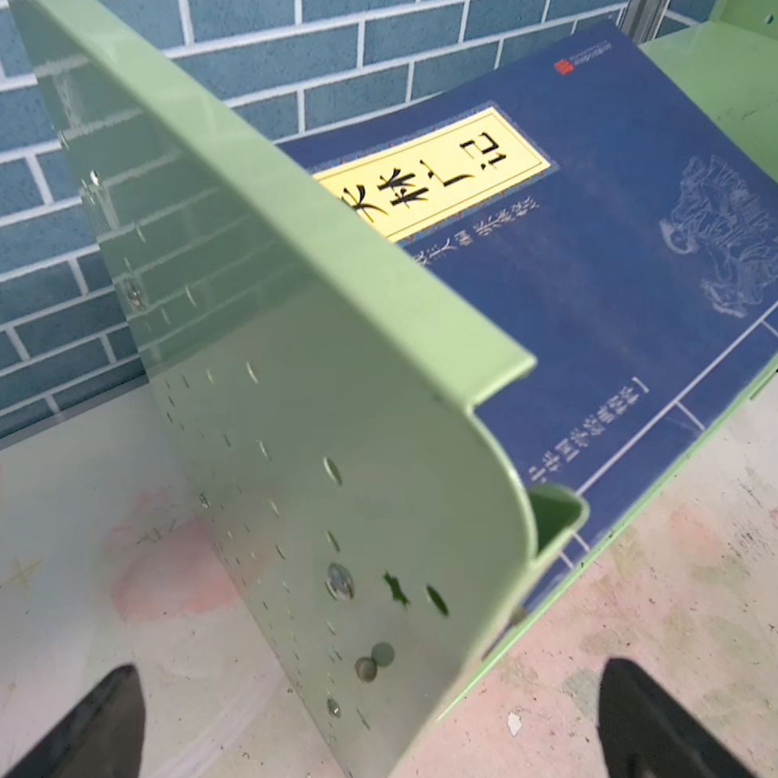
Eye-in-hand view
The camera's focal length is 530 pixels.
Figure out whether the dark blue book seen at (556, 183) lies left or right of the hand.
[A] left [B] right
[B]
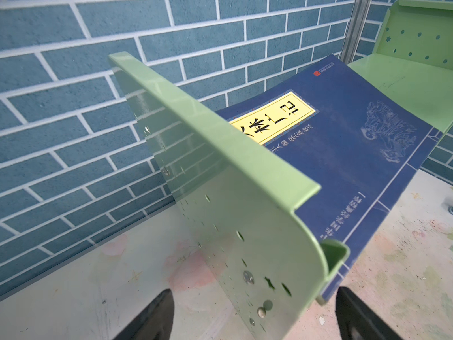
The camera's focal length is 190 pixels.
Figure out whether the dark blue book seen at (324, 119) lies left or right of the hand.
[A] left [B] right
[B]
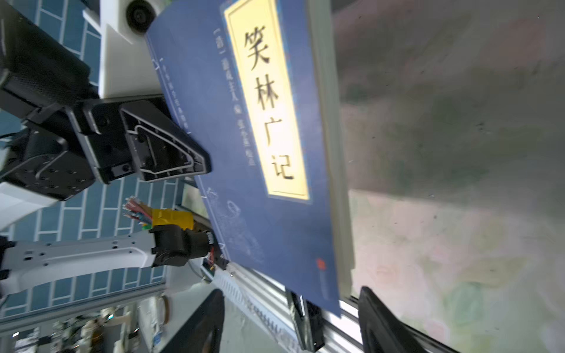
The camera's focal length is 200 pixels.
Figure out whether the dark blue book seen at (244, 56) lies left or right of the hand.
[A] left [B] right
[A]
